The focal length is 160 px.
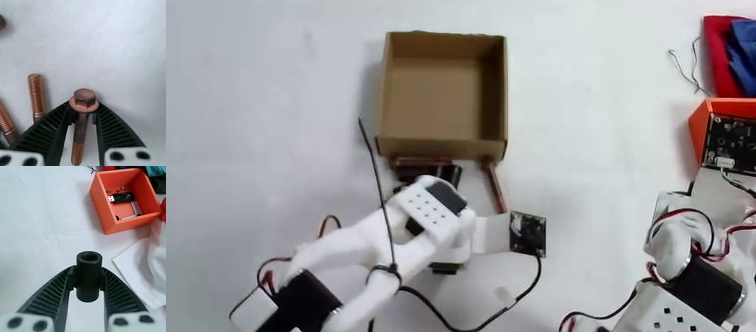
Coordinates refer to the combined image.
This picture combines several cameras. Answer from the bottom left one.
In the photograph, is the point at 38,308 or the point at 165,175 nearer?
the point at 38,308

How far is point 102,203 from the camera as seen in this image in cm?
27.2

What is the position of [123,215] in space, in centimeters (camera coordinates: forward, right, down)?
(30.7, 8.0, -6.7)

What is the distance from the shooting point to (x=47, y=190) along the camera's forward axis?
0.298 m

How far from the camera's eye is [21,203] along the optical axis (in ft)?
0.922

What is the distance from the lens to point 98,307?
0.821ft

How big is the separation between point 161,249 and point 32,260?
0.704 ft

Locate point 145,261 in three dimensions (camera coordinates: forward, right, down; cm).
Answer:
(28.7, 11.8, 2.3)

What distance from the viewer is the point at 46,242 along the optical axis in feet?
0.881

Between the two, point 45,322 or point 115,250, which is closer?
point 45,322

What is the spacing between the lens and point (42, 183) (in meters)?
0.300

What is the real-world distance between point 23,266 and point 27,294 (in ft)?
0.146

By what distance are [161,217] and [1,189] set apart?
0.285m

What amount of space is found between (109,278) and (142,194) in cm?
24.4

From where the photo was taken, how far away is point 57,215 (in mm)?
286

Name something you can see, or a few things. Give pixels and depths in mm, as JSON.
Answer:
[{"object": "upright black sleeve", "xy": [88, 285], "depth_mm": 131}, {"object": "orange box", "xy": [124, 223], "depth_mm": 254}, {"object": "white cloth", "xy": [149, 269], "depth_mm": 283}, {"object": "USB stick", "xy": [121, 198], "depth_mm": 305}]

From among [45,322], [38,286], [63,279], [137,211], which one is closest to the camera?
[45,322]

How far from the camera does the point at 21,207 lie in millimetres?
279
